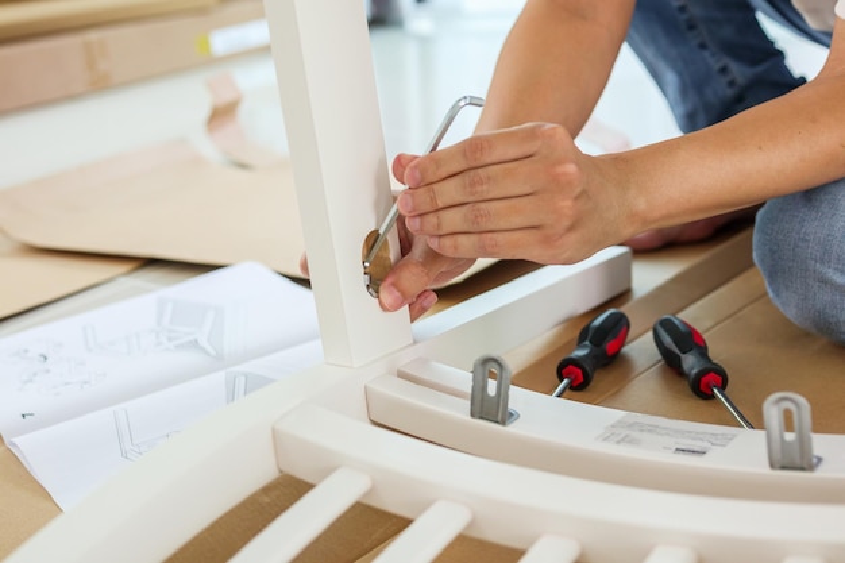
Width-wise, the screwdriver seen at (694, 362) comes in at 0.1 feet.
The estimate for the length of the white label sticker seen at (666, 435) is 0.3 feet.
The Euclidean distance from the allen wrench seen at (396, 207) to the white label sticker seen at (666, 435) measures 0.9 feet.
